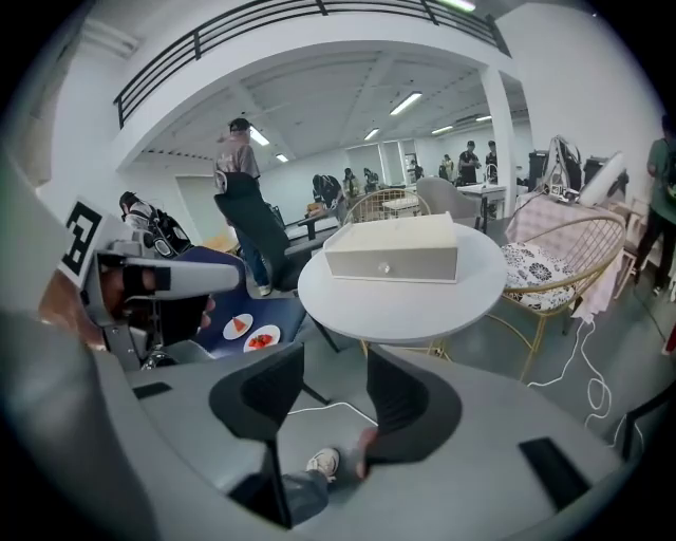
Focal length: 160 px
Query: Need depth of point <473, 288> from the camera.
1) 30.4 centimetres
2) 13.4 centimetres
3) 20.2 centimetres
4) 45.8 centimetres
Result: 3
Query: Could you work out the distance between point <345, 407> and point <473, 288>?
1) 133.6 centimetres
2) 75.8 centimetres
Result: 2
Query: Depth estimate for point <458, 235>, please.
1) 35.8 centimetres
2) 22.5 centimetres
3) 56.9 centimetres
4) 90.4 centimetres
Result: 1
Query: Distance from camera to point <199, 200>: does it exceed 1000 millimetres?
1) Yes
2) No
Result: 1
